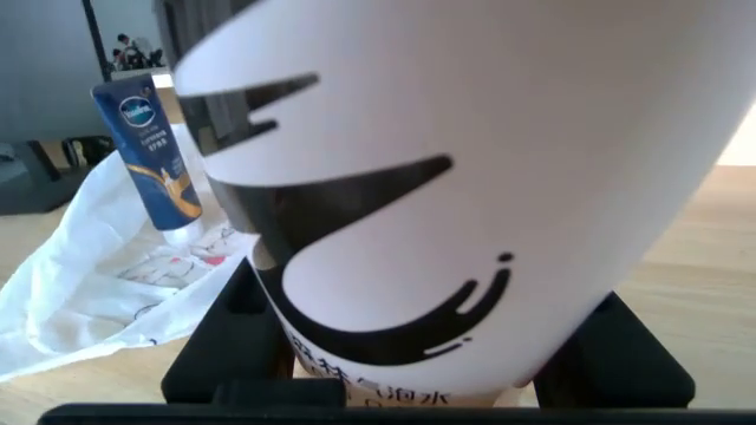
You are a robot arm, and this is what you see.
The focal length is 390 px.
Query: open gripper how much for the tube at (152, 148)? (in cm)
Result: Approximately 5.9 cm.
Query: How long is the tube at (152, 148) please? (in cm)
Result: Approximately 19.3 cm.
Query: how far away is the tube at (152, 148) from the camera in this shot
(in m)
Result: Approximately 0.422 m.
